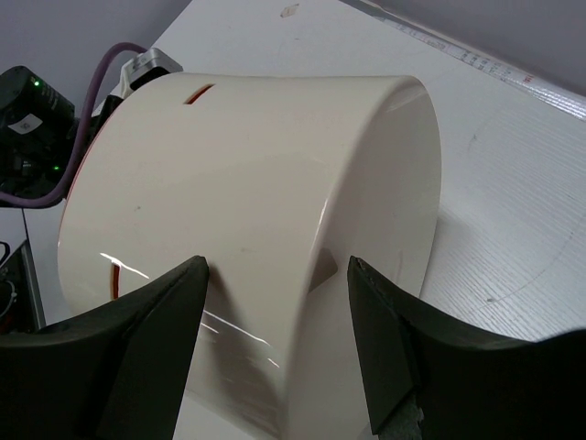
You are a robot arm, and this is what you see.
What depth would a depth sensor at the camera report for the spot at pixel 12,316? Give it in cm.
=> 61.8 cm
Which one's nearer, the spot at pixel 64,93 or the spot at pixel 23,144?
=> The spot at pixel 23,144
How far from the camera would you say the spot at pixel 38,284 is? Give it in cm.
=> 64.7 cm
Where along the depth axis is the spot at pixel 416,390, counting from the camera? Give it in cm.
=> 7.3 cm
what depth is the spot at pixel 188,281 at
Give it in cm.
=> 12.3 cm
